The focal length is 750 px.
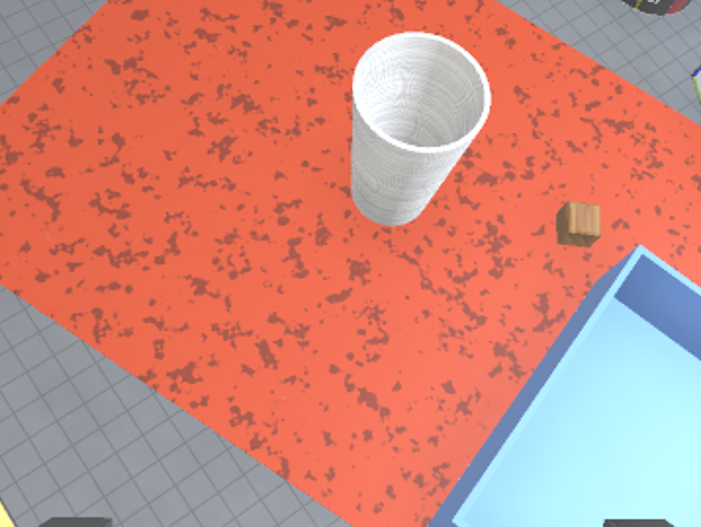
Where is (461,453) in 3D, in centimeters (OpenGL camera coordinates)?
(6.6, -11.3, -43.7)

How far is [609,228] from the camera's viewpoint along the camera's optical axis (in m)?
0.50

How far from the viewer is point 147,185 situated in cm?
48.0

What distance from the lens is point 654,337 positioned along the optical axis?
1.554 feet

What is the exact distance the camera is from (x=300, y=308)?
0.46 m

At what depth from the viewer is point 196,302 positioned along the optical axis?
1.492 ft

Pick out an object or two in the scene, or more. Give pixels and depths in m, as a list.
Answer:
- cup (418,112): 0.456 m
- cube (578,224): 0.476 m

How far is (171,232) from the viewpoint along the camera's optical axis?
1.542 ft

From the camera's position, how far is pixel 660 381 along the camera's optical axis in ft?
1.52

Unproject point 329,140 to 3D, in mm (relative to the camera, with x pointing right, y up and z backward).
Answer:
(-14, 82, -505)

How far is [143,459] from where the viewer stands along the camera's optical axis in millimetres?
420
